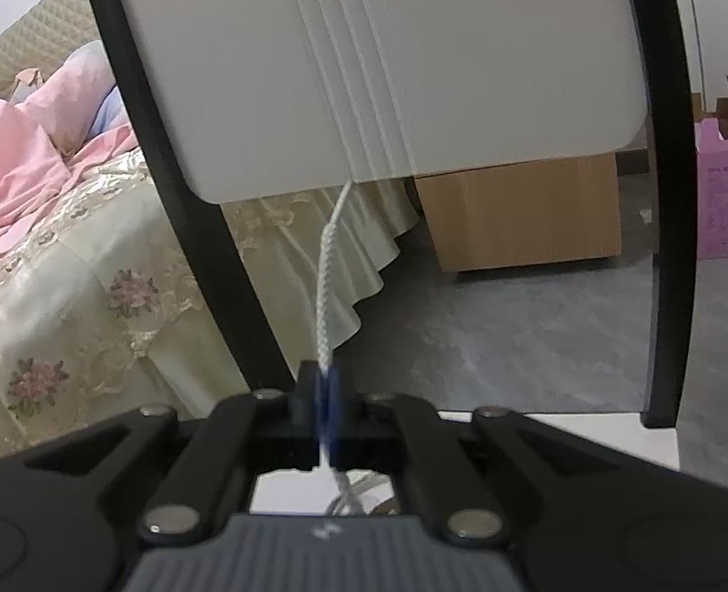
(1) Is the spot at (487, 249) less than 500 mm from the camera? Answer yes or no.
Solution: No
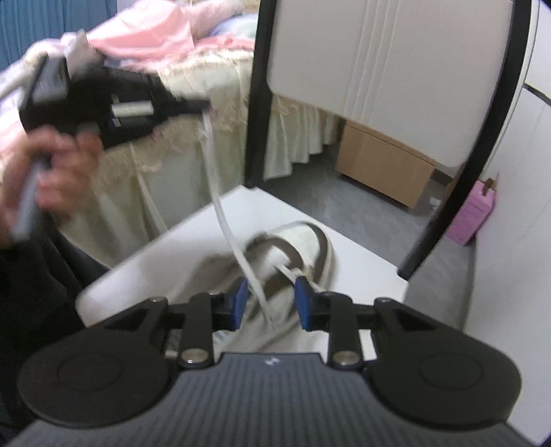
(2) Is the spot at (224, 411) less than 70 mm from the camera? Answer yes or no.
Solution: Yes
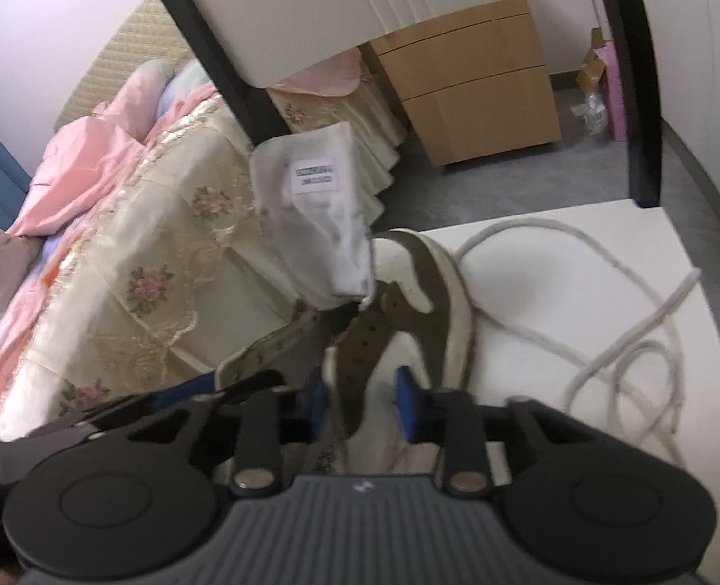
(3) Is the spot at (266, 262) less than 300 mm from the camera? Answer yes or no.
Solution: No
